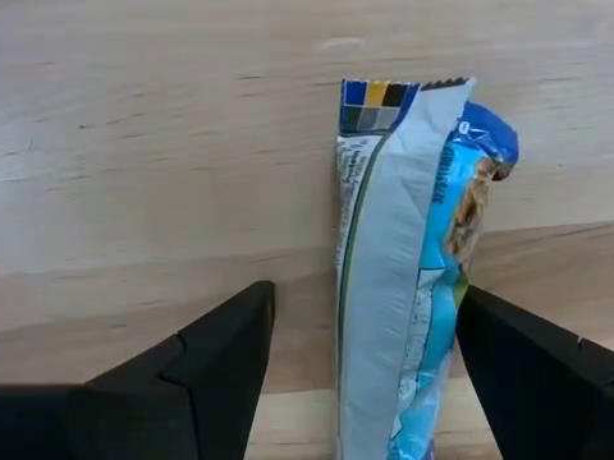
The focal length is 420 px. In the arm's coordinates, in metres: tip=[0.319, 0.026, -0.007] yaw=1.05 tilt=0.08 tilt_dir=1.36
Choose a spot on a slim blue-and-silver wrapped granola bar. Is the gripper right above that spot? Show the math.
Slim blue-and-silver wrapped granola bar: at (408, 270)
Where the gripper would land: (372, 306)
Offset right in the image ≈ 0.001 m
Offset up in the image ≈ 0.024 m
Image right, in the arm's axes = (cos(yaw), sin(yaw)) = (cos(1.05), sin(1.05)) = (0.498, 0.867)
Image up, in the arm's axes = (-sin(yaw), cos(yaw)) = (-0.867, 0.498)
Move = offset right * image right + offset up * image up = 0.001 * (0.498, 0.867) + 0.024 * (-0.867, 0.498) = (-0.020, 0.013) m
New position = tip + move = (0.319, 0.026) + (-0.020, 0.013) = (0.299, 0.039) m
Length of the move = sqrt((-0.020)^2 + 0.013^2) = 0.024 m
Lined up (within 0.02 m)? 0.024 >= 0.02, so no
